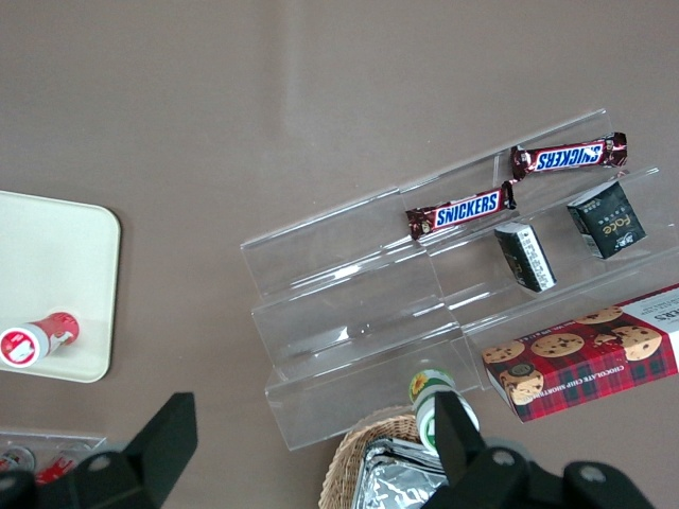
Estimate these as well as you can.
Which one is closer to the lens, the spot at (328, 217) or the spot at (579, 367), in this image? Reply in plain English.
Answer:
The spot at (579, 367), I think.
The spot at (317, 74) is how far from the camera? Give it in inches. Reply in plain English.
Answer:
22.0 inches, roughly.
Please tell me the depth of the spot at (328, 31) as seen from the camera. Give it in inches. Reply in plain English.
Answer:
It's about 21.7 inches away.
